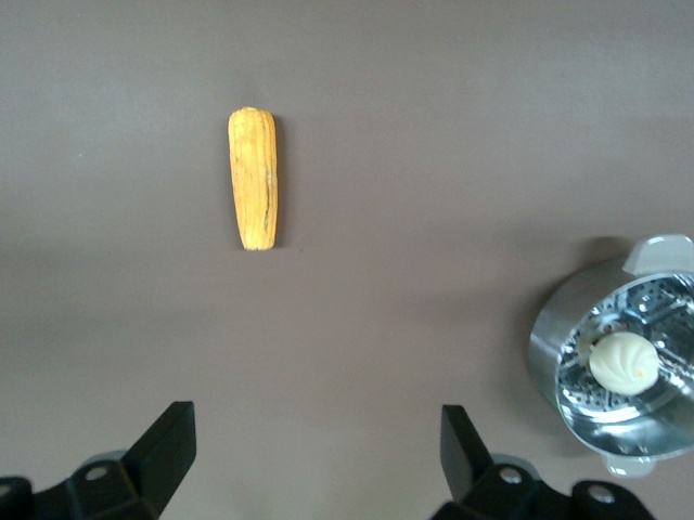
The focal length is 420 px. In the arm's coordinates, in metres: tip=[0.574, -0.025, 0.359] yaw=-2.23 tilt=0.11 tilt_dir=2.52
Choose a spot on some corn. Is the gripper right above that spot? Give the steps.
Corn: at (252, 179)
Going straight down, the gripper lands at: (336, 245)
Offset right in the picture ~ -0.088 m
Offset up in the picture ~ 0.082 m
Picture right, in the arm's axes = (cos(yaw), sin(yaw)) = (cos(-2.23), sin(-2.23)) = (-0.612, -0.790)
Picture up, in the arm's axes = (-sin(yaw), cos(yaw)) = (0.790, -0.612)
Move = offset right * picture right + offset up * picture up = -0.088 * (-0.612, -0.790) + 0.082 * (0.790, -0.612) = (0.119, 0.019) m
Target = tip + move = (0.574, -0.025) + (0.119, 0.019) = (0.693, -0.006) m
Distance to move = sqrt(0.119**2 + 0.019**2) = 0.121 m
Lined up (within 0.02 m)? 0.121 >= 0.02, so no
